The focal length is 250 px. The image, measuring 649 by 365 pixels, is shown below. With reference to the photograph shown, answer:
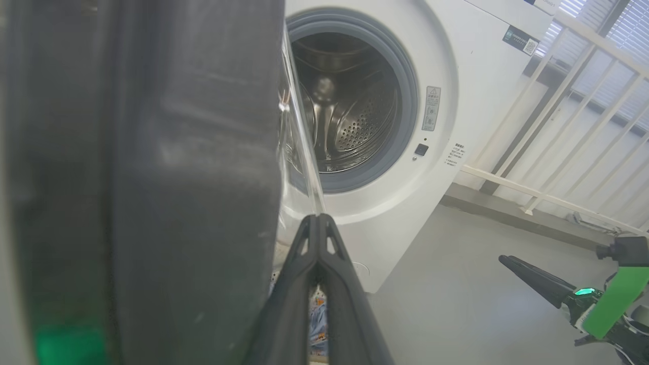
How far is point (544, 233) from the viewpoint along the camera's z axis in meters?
1.481

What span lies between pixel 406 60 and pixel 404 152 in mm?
171

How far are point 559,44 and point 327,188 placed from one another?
136.7 centimetres

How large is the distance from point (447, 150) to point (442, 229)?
0.825m

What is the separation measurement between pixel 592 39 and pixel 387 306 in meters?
1.444

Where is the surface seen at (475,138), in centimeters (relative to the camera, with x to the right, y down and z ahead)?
(29.6, -7.4, 48.3)

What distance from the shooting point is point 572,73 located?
3.743ft

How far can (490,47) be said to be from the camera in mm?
399

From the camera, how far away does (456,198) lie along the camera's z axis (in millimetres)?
1427

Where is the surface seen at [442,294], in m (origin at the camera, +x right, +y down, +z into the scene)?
(0.400, 0.399, 0.837)

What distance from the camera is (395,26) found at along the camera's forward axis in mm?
395

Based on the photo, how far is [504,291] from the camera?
952 millimetres

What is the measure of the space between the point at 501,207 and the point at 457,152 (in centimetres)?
129.9

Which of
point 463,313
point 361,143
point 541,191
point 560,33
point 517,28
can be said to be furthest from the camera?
point 541,191

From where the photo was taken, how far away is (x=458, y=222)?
131.4 centimetres

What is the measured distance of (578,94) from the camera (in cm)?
120.3

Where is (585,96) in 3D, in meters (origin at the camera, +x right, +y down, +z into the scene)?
(1.319, -0.403, 1.197)

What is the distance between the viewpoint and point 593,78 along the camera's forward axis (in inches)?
45.36

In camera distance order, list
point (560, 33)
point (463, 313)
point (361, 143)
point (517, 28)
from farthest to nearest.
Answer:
point (560, 33), point (463, 313), point (361, 143), point (517, 28)

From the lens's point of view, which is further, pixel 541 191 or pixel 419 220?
pixel 541 191

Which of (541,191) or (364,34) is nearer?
(364,34)

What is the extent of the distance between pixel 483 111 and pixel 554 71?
1.144 meters

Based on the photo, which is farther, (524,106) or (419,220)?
(524,106)
